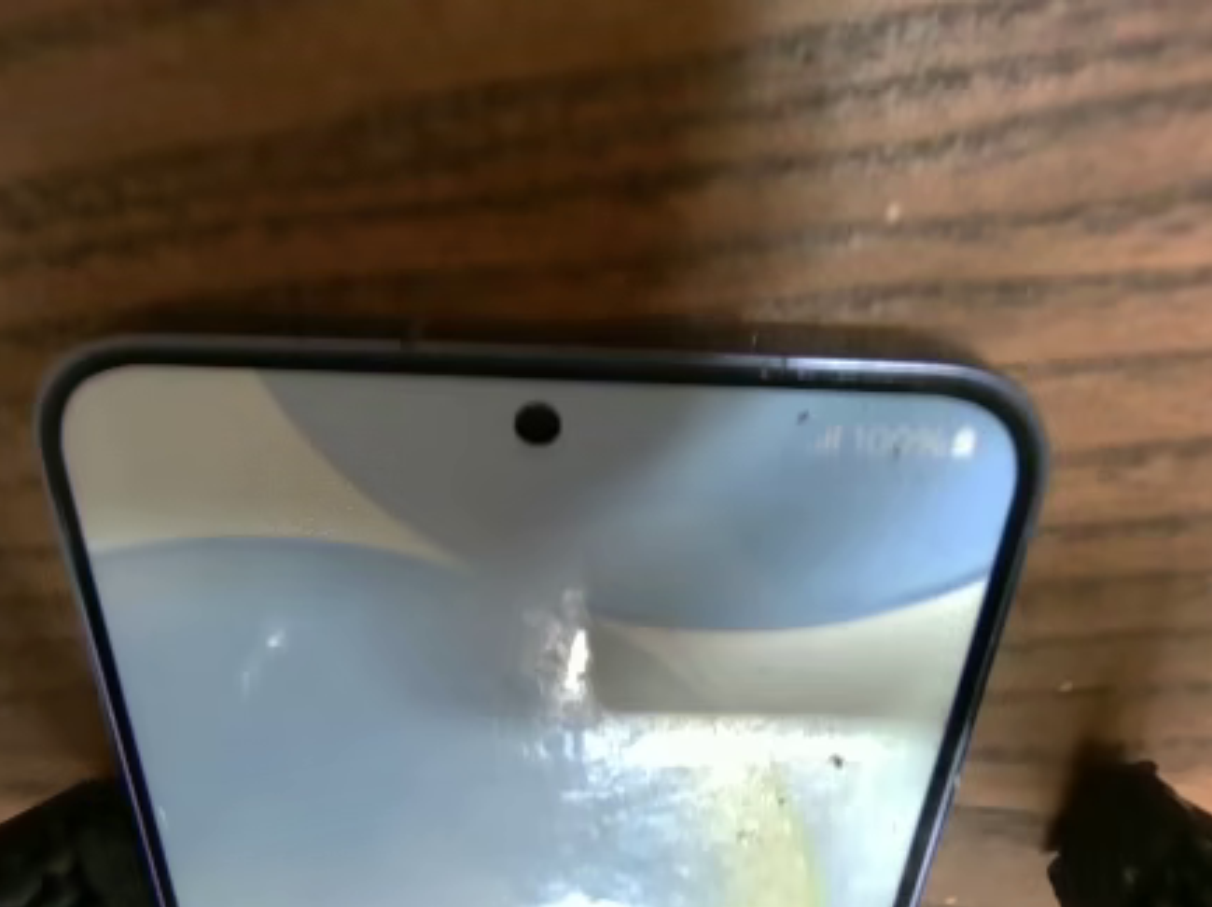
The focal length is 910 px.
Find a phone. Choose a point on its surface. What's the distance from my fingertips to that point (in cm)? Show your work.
Where the fingertips would meet: pixel (573, 829), depth ≈ 9.5 cm
Phone: pixel (544, 611), depth ≈ 7.9 cm
Ahead = object depth - fingertip depth = 7.9 - 9.5 = -1.6 cm
Right of the fingertips ≈ -0.2 cm
Down from the fingertips ≈ -2.5 cm
Straight-line distance = √(ahead² + right² + down²) = √((-1.6)² + (-0.2)² + (-2.5)²) = 3.0 cm
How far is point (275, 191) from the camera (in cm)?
6.7
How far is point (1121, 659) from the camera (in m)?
0.09
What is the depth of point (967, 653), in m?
0.08
